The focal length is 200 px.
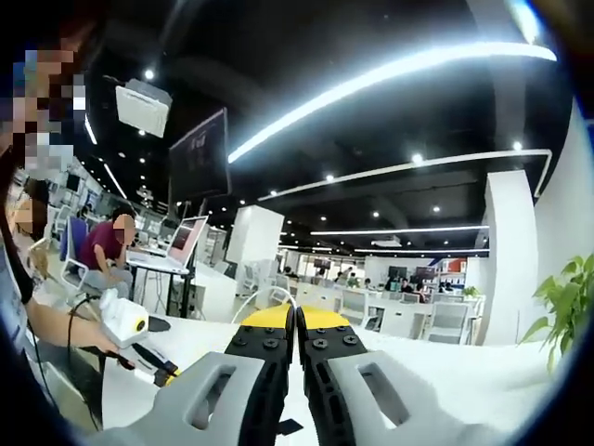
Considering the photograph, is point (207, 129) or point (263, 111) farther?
point (263, 111)

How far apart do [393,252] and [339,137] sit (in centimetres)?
357.1

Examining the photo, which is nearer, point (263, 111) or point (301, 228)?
point (263, 111)

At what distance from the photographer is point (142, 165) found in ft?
12.498

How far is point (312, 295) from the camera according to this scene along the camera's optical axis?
297.4cm

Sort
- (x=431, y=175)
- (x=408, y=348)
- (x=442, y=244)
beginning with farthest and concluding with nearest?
(x=442, y=244)
(x=431, y=175)
(x=408, y=348)

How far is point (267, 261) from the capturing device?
4233 mm

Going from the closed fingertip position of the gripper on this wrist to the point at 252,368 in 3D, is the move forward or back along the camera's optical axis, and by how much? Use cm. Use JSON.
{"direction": "back", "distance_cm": 7.3}

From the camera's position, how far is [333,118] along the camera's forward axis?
222.7 centimetres

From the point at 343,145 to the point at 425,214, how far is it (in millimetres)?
2624

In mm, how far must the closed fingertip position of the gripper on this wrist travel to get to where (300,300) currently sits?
3189

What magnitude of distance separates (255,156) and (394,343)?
3.440 meters

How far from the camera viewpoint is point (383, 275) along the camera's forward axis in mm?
4606

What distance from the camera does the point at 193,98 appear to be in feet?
6.696

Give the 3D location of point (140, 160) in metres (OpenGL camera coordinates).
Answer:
(-3.835, 1.529, -3.573)

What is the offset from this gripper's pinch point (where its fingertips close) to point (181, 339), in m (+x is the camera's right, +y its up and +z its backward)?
(-0.349, -0.293, -0.305)

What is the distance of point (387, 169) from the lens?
8.852 feet

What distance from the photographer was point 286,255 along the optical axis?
202.80 inches

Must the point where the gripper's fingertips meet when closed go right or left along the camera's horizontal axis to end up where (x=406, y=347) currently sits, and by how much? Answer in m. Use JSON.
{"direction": "right", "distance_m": 0.499}

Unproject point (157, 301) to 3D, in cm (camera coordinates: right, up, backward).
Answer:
(-138.8, -80.0, -149.8)

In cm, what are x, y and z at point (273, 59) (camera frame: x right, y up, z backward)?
(-22.6, 167.6, -149.7)

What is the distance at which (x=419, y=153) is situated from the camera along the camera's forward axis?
2302 mm

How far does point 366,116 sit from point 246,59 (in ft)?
5.085

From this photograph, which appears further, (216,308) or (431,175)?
(431,175)

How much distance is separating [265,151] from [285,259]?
2912 mm

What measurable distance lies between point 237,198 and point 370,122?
4144mm

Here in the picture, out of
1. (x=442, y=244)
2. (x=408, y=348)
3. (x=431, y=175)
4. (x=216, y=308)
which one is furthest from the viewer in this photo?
(x=442, y=244)
